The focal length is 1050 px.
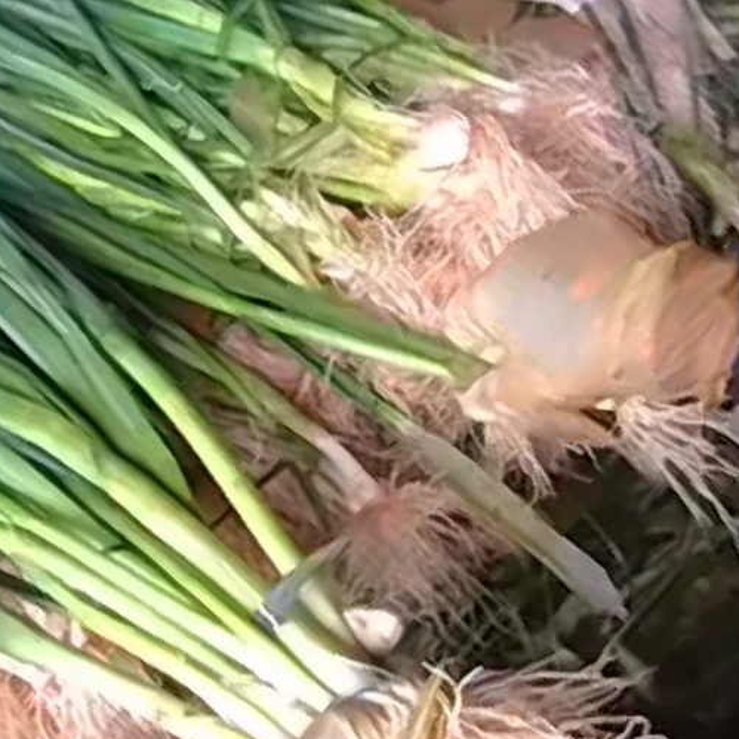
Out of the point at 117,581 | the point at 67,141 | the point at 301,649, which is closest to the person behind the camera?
the point at 301,649

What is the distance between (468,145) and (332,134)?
0.087 m

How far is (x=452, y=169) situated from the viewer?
1.696ft

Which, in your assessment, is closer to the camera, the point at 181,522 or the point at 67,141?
the point at 181,522

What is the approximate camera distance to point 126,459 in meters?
0.438

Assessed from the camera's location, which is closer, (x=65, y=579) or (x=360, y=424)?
(x=65, y=579)

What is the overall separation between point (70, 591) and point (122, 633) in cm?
3.3

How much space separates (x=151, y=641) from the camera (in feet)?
1.255

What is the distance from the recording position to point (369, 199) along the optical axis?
0.565 m

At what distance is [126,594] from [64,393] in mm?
113

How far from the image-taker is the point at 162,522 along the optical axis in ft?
1.336

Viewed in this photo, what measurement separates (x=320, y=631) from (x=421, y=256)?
8.99 inches

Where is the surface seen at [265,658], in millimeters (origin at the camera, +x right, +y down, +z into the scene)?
(-35, 98, 358)

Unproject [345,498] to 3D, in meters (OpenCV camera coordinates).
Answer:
(-0.012, 0.063, 0.517)

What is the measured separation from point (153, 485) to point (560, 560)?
20.8cm

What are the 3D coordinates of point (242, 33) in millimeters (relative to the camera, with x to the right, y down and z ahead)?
(-73, -192, 595)

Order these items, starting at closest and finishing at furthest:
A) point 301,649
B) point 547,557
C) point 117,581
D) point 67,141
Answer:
point 301,649 → point 117,581 → point 547,557 → point 67,141

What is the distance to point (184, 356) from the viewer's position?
0.538 meters

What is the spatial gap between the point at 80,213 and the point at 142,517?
241 mm

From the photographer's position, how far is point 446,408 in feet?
1.697

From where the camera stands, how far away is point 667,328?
1.253 ft

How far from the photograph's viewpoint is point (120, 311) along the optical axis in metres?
0.551

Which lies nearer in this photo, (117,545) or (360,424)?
(117,545)
